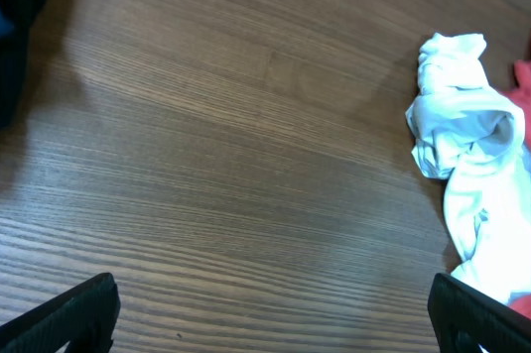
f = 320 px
Input: If the hand keeps moving straight where it points, how far until the fingertips are level with the white garment at (466, 123), in centimetres? Number only.
Output: 28.5
Input: Compared with the jaws, is the white garment at (466, 123) on the left or the right?
Output: right
